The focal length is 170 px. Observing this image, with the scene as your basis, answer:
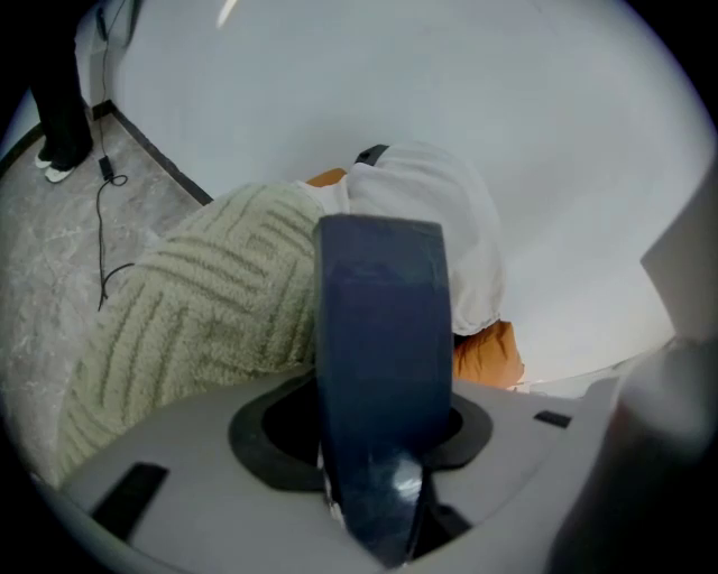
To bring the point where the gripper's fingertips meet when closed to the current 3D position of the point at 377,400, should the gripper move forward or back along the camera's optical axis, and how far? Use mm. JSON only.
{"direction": "back", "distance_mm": 54}

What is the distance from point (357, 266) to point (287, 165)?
0.387m

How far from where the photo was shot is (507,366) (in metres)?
0.319

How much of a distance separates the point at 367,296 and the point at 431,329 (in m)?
0.027

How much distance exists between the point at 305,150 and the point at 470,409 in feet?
1.386

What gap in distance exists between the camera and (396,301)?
0.198ft

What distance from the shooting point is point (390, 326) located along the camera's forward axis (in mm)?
59

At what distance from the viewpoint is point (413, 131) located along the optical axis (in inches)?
8.74

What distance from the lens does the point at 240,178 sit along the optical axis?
351 mm

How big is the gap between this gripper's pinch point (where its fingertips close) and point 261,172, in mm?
456

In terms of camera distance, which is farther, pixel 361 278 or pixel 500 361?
pixel 500 361

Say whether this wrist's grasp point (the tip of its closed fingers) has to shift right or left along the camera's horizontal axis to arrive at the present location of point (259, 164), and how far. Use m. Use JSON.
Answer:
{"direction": "left", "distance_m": 0.238}

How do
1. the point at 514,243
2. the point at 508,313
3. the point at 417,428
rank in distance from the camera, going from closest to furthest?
the point at 417,428, the point at 514,243, the point at 508,313

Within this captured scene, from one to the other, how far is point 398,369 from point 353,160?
1.147ft

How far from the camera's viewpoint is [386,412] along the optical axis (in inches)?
2.16

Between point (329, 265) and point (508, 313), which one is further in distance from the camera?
point (508, 313)

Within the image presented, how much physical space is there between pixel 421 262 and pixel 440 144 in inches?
11.96

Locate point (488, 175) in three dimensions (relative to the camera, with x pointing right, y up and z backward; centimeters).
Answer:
(23.8, 19.7, -23.3)

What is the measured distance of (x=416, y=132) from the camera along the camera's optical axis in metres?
0.222

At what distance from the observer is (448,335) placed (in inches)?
2.35

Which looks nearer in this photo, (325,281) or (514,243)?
(325,281)

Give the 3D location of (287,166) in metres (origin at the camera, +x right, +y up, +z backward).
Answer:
(-0.154, 0.257, -0.314)

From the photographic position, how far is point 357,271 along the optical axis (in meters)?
0.060

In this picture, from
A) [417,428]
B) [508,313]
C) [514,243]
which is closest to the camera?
[417,428]

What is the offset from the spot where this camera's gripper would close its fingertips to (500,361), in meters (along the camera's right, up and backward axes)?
(0.351, -0.145, -0.220)

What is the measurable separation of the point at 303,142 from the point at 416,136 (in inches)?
8.44

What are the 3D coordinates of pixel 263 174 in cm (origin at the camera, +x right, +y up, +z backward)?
(-22.8, 26.2, -33.6)
